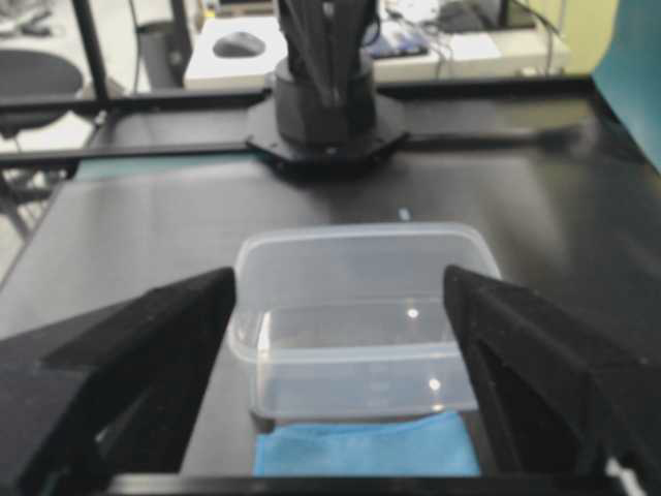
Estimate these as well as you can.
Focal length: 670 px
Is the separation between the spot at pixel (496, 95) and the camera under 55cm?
Nope.
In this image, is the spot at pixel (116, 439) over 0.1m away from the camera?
Yep.
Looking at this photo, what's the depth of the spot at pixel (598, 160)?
70.1cm.
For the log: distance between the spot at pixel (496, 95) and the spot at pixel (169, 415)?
77.0cm.
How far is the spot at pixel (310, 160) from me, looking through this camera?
69.1cm.
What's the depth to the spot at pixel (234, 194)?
67.2cm.
